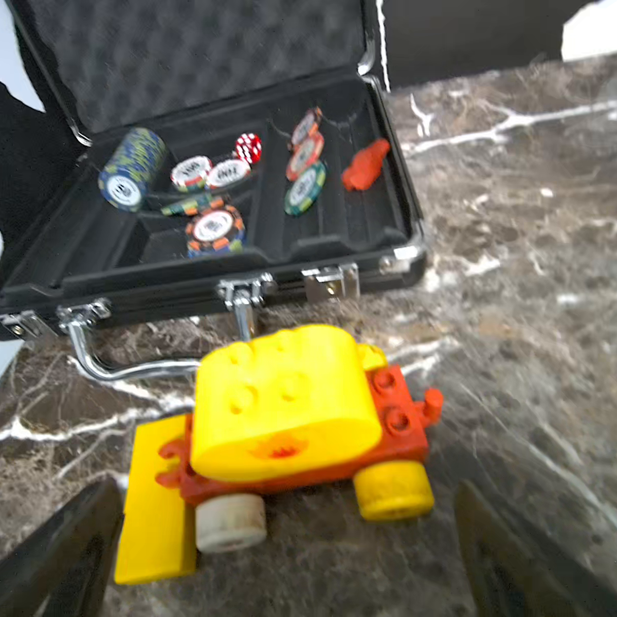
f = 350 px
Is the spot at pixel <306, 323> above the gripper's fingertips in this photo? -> Yes.
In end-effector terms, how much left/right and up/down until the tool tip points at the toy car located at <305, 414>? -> Jog 0.6 centimeters to the right and 1.3 centimeters up.
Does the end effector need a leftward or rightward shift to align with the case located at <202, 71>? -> It's left for the case.
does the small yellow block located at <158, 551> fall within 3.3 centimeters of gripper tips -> No
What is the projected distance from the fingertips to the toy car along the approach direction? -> Looks like 1.4 centimeters.
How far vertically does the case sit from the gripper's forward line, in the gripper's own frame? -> 11.9 centimeters up relative to the gripper axis.
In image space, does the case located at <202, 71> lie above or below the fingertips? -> In the frame, the case located at <202, 71> is above the fingertips.
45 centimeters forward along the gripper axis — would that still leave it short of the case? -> No
